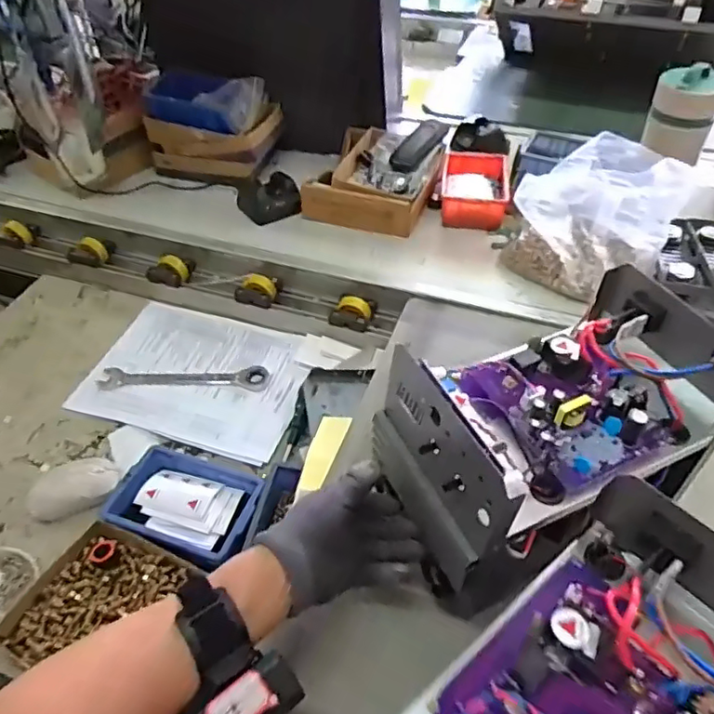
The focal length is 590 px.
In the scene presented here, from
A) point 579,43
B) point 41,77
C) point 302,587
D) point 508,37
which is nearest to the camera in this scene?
point 302,587

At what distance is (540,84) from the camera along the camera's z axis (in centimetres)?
121.0

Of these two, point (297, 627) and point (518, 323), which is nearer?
point (297, 627)

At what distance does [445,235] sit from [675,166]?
0.319 m

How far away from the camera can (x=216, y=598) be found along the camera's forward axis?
1.243 feet

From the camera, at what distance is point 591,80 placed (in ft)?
3.822

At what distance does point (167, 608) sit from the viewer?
0.375m

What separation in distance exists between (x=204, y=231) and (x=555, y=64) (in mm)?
795

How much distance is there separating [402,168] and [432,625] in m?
0.685

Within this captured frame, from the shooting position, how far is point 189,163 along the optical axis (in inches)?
36.99

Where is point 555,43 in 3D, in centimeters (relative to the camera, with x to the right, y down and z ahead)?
(38.9, -61.5, 115.8)

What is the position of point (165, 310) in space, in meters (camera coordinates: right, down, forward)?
(-0.273, -0.067, 0.843)

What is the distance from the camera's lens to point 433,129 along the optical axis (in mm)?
933

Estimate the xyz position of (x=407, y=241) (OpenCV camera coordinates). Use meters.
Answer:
(0.073, -0.168, 0.857)

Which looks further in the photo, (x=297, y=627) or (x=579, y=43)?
(x=579, y=43)

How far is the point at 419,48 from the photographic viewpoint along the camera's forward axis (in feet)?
5.067

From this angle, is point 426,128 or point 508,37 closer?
point 426,128

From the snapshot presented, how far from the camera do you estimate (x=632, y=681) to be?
0.328 m

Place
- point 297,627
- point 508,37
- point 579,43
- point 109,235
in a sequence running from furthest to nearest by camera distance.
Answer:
point 508,37
point 579,43
point 109,235
point 297,627

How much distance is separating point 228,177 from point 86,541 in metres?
0.596

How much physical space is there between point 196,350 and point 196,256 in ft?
0.523

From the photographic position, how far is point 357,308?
0.784 m

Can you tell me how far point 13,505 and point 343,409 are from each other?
378 millimetres
